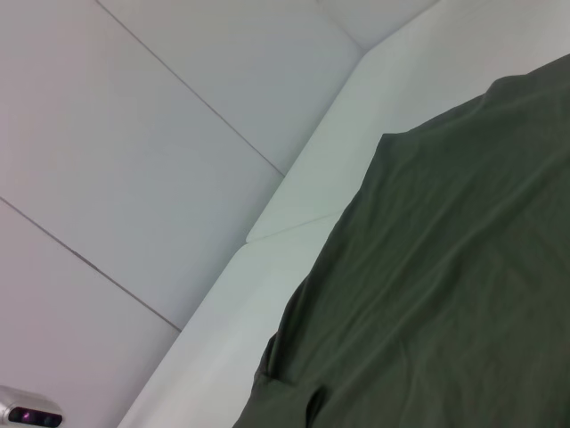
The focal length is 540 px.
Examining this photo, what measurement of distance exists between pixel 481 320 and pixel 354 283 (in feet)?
0.650

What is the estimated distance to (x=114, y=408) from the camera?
3.107 ft

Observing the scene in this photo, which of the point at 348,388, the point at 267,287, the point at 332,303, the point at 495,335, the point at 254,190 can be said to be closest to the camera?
the point at 495,335

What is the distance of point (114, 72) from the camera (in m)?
1.014

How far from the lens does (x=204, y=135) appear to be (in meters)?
1.091

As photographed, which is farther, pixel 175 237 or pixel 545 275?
pixel 175 237

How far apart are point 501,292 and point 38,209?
0.789 metres

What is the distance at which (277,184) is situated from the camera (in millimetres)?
1161

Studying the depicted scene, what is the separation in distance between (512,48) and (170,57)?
0.653 m

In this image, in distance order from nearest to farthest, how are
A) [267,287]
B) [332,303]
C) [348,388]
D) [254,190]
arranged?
[348,388] < [332,303] < [267,287] < [254,190]

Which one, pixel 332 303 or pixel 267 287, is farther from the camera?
pixel 267 287

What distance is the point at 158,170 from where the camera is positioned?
103.7 cm

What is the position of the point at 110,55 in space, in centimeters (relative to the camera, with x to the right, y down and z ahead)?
(-33.3, -30.1, 101.4)

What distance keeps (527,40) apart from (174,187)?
66.1 cm

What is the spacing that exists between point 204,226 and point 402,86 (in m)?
0.457

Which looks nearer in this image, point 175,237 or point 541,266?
point 541,266

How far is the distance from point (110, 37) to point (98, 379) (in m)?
0.622

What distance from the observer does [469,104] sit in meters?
0.639

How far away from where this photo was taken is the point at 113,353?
3.158 ft

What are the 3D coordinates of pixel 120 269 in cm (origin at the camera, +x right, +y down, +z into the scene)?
(-30.7, 9.5, 98.3)

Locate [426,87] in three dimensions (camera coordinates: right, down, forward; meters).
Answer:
(0.208, -0.198, 0.830)

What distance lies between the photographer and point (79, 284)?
948 mm

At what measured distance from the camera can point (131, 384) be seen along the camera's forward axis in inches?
38.11
